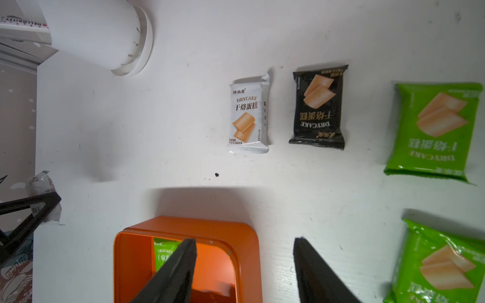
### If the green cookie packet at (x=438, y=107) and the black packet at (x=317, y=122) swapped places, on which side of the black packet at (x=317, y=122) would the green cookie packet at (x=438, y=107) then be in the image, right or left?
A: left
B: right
A: left

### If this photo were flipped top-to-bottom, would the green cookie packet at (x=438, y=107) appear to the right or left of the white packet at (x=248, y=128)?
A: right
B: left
A: right

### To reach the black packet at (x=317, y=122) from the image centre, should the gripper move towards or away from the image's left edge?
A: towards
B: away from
B: away from

